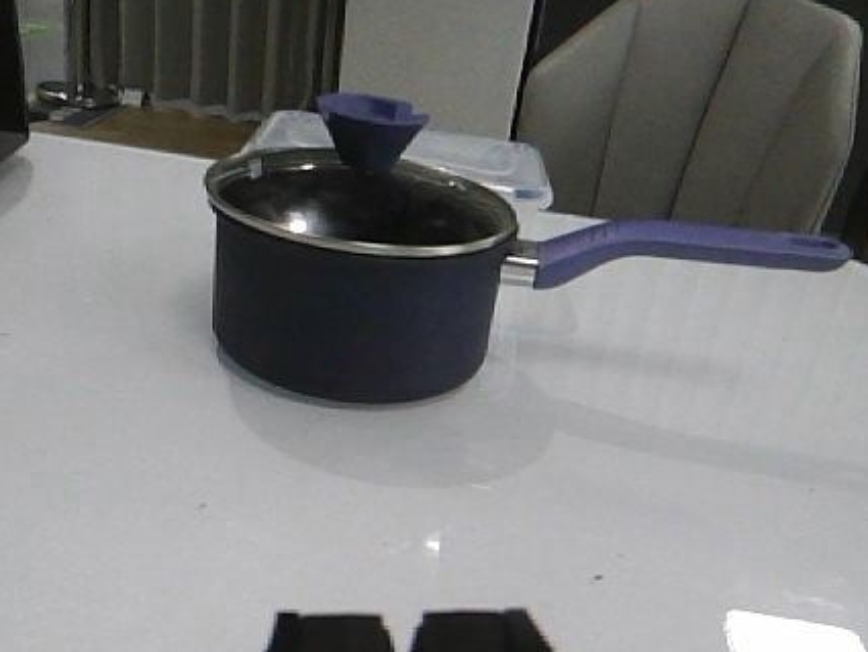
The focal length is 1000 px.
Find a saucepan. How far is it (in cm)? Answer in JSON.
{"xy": [360, 266], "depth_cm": 51.4}
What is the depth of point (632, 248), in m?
0.579
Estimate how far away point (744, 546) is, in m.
0.489
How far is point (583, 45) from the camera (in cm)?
165.2
